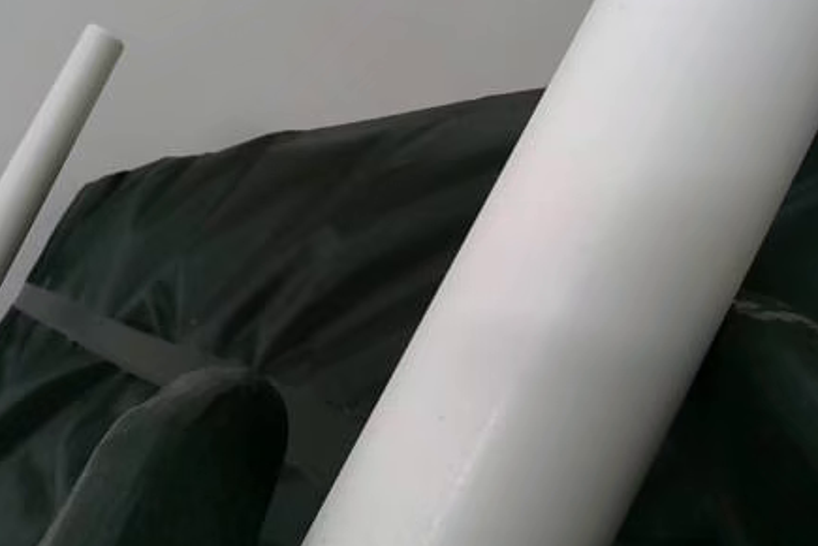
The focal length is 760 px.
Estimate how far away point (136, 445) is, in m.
0.073
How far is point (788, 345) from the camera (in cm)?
7.7
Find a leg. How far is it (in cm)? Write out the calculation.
Location: (574, 290)
Endpoints: (465, 241), (701, 362)
Size in the image = sqrt((701 - 465)^2 + (362 - 241)^2) = 265 px
True size ≈ 3.0 cm
Depth = focal length * true size / size in the image = 760 * 3.0 / 265 = 8.6 cm
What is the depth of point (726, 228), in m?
0.081
